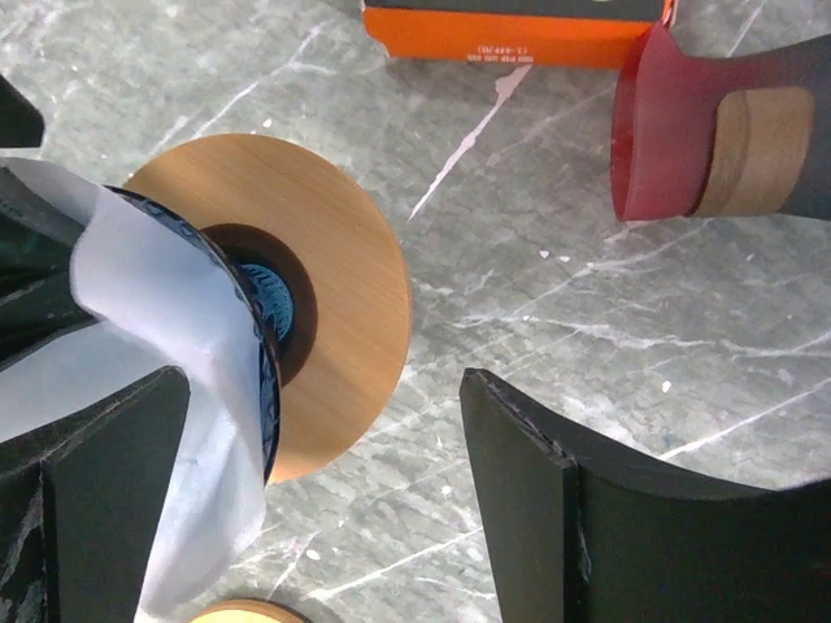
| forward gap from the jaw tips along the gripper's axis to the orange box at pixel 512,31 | 7.0 inches. |
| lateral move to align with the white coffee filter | 1.3 inches to the left. |
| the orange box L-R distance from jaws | 3.2 inches to the right. |
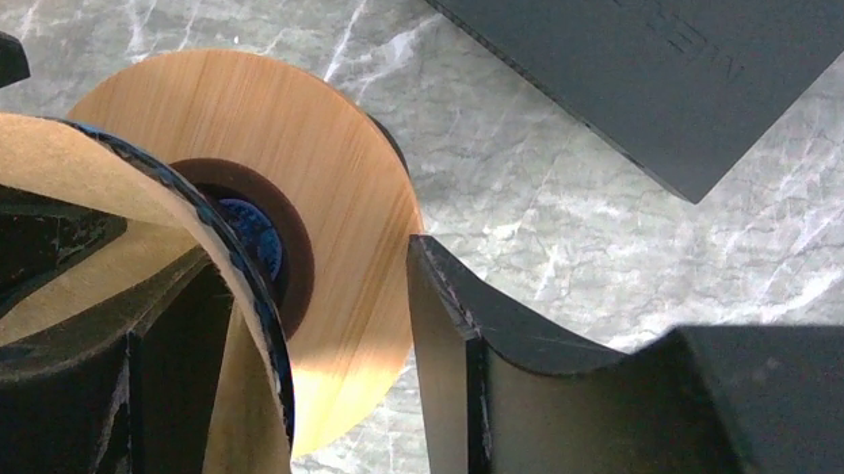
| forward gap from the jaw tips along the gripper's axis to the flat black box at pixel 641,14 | 5.0 inches. |
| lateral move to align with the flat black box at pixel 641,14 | 5.1 inches to the right. |
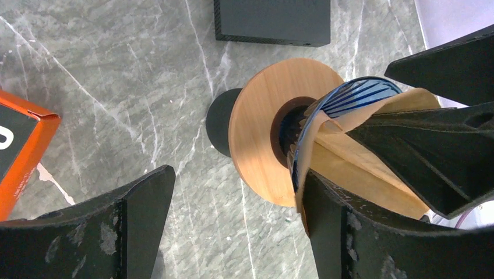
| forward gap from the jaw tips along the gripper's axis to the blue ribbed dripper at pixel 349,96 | 1.2 inches. |
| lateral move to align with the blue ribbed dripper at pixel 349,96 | 2.6 inches to the right. |
